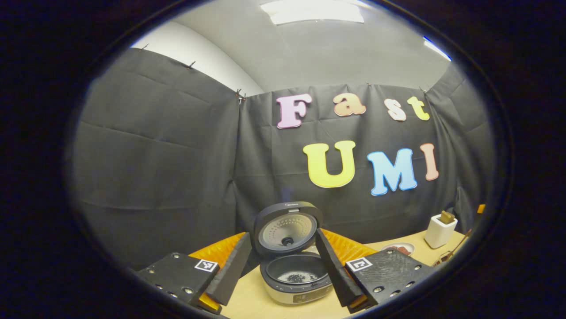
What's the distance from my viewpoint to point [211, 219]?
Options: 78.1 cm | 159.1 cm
78.1 cm

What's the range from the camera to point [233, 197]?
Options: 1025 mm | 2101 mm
1025 mm

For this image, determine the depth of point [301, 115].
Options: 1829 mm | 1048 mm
1048 mm

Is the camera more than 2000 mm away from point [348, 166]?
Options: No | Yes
No

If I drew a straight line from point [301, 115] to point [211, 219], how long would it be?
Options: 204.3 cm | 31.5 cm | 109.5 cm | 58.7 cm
109.5 cm

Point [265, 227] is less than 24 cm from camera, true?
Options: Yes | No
No

